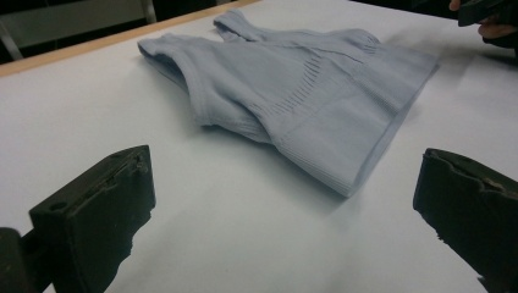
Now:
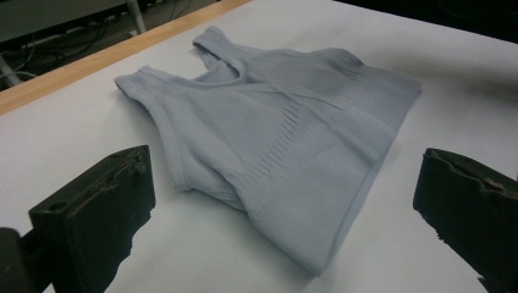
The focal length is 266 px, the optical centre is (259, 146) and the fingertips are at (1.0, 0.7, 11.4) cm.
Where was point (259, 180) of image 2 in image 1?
[282, 113]
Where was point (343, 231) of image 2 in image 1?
[368, 168]
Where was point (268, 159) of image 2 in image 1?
[290, 99]
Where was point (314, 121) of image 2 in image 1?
[335, 72]
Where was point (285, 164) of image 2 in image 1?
[308, 104]
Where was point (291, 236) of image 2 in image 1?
[317, 157]
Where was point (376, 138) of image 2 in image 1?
[399, 89]
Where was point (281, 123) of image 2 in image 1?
[303, 72]
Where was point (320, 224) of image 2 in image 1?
[345, 155]
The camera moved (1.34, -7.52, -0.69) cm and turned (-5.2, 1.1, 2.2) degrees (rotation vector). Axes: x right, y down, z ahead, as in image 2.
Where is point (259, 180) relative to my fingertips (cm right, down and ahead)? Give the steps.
Match in image 1: (282, 113)
Lens distortion: small
Corrected for the turn = (282, 113) rotated by (5.2, -1.1, -2.2) degrees = (275, 87)
Parallax in y = 87 − 180 = -93 px
Pixels from centre = 87 − 146 = -59 px
Depth = (focal length × move down − pixels from centre × move ahead) ÷ parallax = (266 × (-7.52) − (-59) × (-0.69)) ÷ (-93) = (-2000.32 − 40.71) ÷ (-93) = -2041.03 ÷ (-93) = 21.9 cm
Right of the camera = (x − centre x) × depth ÷ focal length = (259 − 259) × 21.9 ÷ 266 = 0.0 cm
Down from the camera = (y − centre y) × depth ÷ focal length = (180 − 146) × 21.9 ÷ 266 = 2.8 cm
From the fingertips = (right, down, depth) − fingertips = (0.0, 2.8, 21.9) − (1.0, 0.7, 11.4) = (-1.0, 2.1, 10.5) cm
Would closing now pinch that exact spot? no
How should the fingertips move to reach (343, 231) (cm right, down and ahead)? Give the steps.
Match in image 1: (368, 168)
Lens distortion: small
Corrected for the turn = (368, 168) rotated by (5.2, -1.1, -2.2) degrees = (362, 140)
Parallax in y = 140 − 231 = -91 px
Pixels from centre = 140 − 146 = -6 px
Depth = (focal length × move down − pixels from centre × move ahead) ÷ parallax = (266 × (-7.52) − (-6) × (-0.69)) ÷ (-91) = (-2000.32 − 4.14) ÷ (-91) = -2004.46 ÷ (-91) = 22.0 cm
Right of the camera = (x − centre x) × depth ÷ focal length = (343 − 259) × 22.0 ÷ 266 = 6.9 cm
Down from the camera = (y − centre y) × depth ÷ focal length = (231 − 146) × 22.0 ÷ 266 = 7.0 cm
From the fingertips = (right, down, depth) − fingertips = (6.9, 7.0, 22.0) − (1.0, 0.7, 11.4) = (5.9, 6.3, 10.6) cm
Would closing now pinch that exact spot? no
